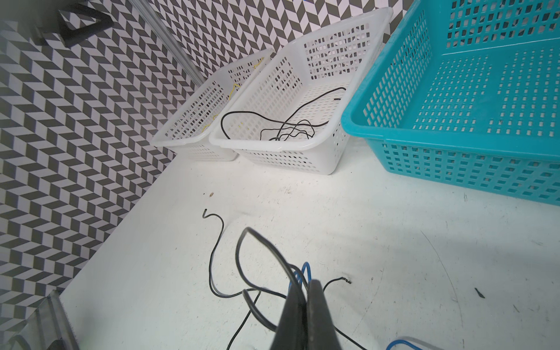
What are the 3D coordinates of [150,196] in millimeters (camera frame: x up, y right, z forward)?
(-48, -446, 595)

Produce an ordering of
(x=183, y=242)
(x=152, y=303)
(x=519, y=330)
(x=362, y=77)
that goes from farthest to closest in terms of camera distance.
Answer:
(x=183, y=242) > (x=152, y=303) > (x=362, y=77) > (x=519, y=330)

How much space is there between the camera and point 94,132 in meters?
0.564

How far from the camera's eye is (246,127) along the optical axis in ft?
1.442

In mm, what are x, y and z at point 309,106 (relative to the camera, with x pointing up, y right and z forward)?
(182, 37, 515)

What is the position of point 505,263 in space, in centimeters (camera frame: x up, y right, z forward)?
(-7.2, 19.5, 18.1)

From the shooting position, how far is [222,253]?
0.354m

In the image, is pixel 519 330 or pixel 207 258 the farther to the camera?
pixel 207 258

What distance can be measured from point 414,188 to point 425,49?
0.853 ft

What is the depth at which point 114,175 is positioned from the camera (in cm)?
60.6

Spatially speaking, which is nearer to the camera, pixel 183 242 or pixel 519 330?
pixel 519 330

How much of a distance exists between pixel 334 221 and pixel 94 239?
73.1cm

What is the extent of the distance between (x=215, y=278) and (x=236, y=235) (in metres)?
0.074

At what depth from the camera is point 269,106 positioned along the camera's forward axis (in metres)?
0.481

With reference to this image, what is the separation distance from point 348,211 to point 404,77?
0.735 ft

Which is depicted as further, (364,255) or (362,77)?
(362,77)

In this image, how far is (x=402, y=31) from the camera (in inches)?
11.54

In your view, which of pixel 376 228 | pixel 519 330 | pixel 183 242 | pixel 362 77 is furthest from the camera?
pixel 183 242

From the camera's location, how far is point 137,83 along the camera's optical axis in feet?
2.074

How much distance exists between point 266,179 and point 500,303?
0.361 meters

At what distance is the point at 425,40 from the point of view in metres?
0.345

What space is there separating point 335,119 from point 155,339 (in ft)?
1.373

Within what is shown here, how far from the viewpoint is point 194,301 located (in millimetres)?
320
